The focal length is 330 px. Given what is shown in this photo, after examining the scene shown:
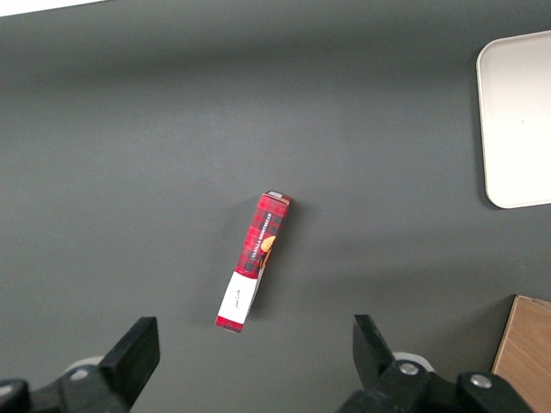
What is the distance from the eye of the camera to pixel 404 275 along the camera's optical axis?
1.878 ft

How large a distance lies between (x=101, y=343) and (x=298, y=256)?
1.323 ft

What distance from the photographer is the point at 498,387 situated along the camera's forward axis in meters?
0.09

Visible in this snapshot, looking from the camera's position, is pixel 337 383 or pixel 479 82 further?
pixel 337 383

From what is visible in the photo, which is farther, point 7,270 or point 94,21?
point 7,270

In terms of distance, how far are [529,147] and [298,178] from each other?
380 millimetres

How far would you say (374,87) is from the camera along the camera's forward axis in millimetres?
541

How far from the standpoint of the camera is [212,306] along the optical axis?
1.953 feet

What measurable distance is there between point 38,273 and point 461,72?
0.80 metres

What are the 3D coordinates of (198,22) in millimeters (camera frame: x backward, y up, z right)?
(-543, 308, -130)

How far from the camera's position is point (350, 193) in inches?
22.08

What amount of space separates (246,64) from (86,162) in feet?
1.05

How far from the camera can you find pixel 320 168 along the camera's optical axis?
559 mm

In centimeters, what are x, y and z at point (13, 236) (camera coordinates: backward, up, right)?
(-59.4, -4.5, -47.3)

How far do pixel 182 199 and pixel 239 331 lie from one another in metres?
0.24

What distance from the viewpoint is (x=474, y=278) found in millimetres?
567

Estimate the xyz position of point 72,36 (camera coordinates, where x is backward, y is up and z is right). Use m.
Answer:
(-0.553, 0.291, -0.342)

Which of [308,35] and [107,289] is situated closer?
[308,35]

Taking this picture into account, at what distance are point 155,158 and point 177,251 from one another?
16.5 cm

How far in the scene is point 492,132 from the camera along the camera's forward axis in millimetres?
541

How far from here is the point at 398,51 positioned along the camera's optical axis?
534 millimetres
